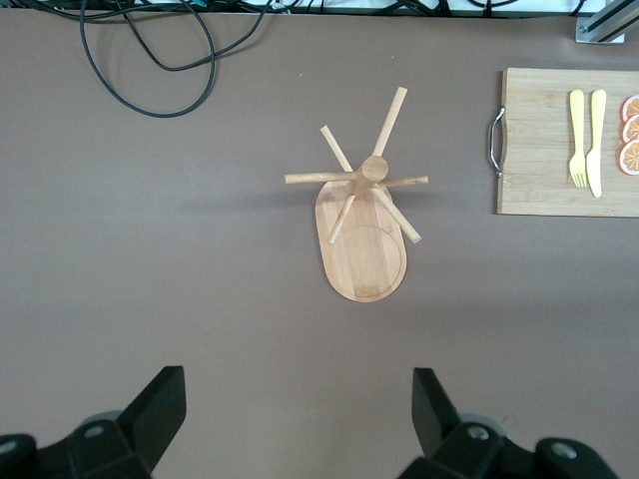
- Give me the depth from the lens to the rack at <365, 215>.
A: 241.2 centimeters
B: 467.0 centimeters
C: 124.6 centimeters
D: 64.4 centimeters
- D
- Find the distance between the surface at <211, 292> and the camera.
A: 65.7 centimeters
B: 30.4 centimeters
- A
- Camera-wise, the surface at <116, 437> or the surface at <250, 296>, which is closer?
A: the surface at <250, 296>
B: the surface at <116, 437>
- B
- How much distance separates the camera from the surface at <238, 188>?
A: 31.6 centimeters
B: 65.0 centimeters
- B
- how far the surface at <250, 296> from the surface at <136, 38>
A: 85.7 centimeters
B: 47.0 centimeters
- B
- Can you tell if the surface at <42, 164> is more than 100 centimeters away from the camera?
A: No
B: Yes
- A
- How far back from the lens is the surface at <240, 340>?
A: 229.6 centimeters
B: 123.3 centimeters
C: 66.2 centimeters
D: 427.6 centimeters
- C
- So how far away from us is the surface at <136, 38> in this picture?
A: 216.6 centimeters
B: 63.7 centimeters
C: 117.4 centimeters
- B
